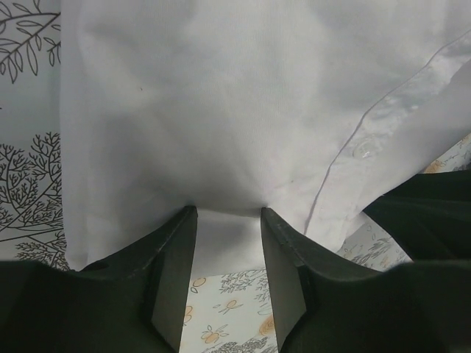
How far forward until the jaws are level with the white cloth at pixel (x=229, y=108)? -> The white cloth at pixel (x=229, y=108) is 1.7 cm ahead.
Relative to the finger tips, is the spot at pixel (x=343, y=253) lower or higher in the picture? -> The spot at pixel (x=343, y=253) is lower in the picture.
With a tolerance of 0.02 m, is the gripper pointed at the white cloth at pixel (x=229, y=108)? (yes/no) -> no
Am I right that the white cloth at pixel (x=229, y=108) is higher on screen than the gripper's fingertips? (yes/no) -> Yes.
